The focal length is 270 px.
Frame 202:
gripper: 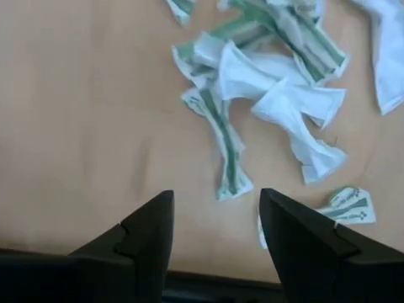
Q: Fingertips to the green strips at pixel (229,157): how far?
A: About 7.9 centimeters straight-line.
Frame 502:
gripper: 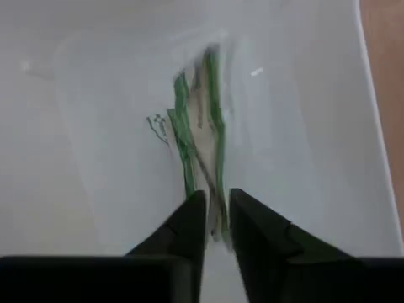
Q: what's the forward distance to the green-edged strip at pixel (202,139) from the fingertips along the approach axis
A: 3.8 centimeters.
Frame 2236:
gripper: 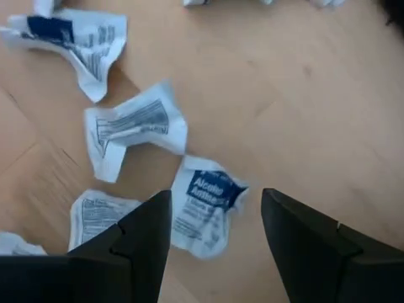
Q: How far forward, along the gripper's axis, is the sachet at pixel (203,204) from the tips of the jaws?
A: 1.1 centimeters forward.
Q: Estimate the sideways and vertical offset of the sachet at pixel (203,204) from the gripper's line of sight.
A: Adjust 0.4 centimeters to the left and 0.9 centimeters down.
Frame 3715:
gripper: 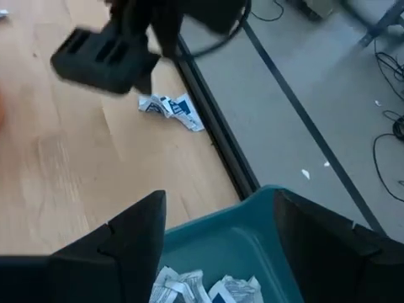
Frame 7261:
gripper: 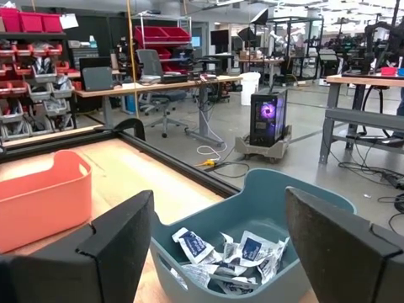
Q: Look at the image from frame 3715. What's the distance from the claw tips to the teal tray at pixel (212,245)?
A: The teal tray at pixel (212,245) is 17.2 centimeters away.
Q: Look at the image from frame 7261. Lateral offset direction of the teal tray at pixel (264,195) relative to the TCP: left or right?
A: Right, no doubt.
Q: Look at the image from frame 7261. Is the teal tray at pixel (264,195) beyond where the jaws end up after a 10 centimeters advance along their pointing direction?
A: Yes.
